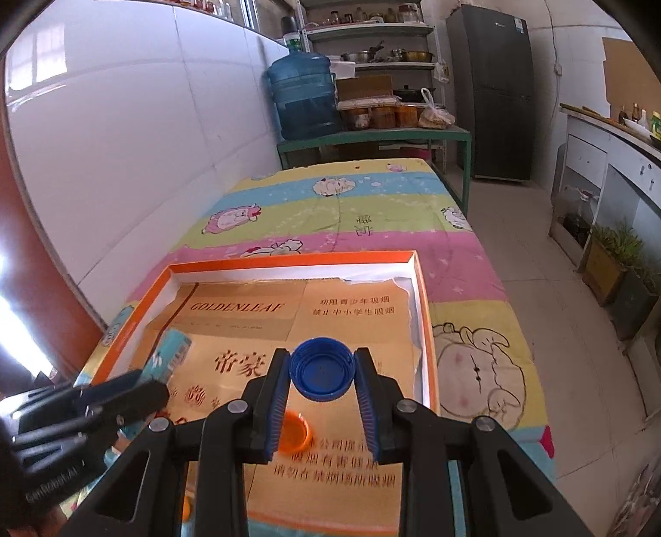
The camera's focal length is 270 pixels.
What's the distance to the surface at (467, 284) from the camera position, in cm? 24.3 centimeters
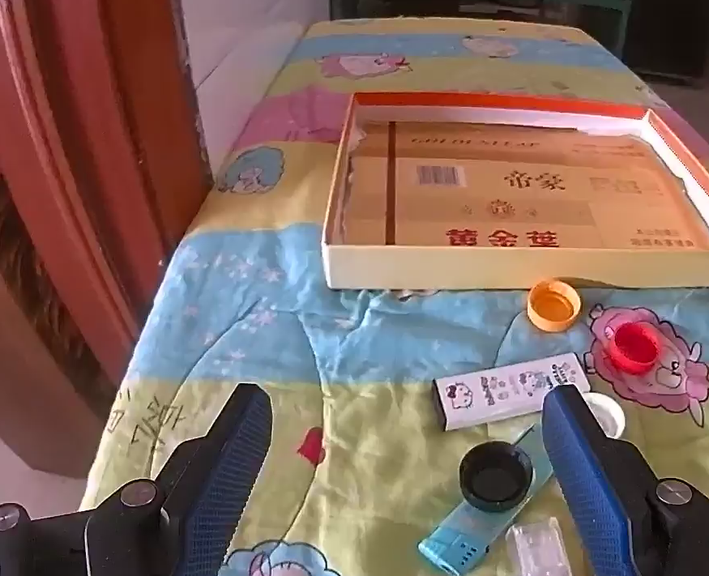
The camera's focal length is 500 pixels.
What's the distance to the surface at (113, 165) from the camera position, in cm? 30.5 centimeters
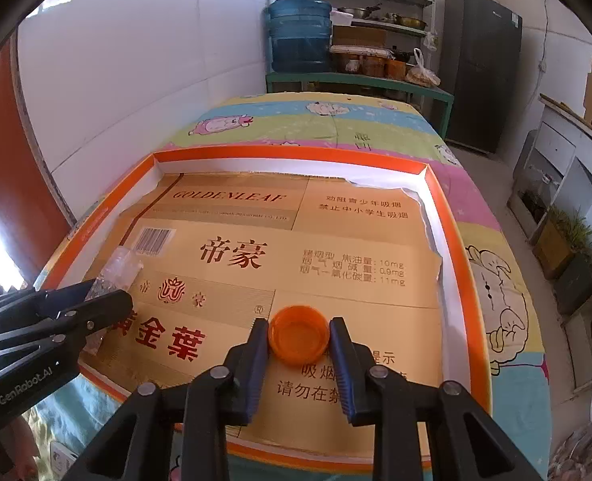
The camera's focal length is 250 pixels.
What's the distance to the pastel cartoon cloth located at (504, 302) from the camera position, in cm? 13.0 centimeters
